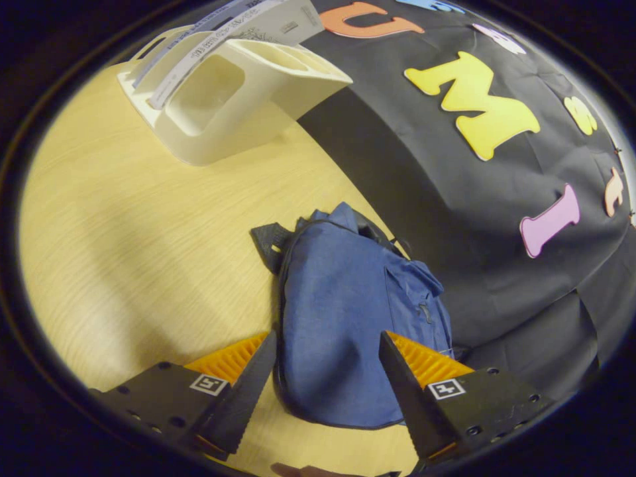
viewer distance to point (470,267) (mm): 564
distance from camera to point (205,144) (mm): 170
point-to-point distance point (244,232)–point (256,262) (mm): 37
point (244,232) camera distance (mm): 204
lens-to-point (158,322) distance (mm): 100
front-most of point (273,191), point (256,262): point (256,262)
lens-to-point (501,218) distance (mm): 459
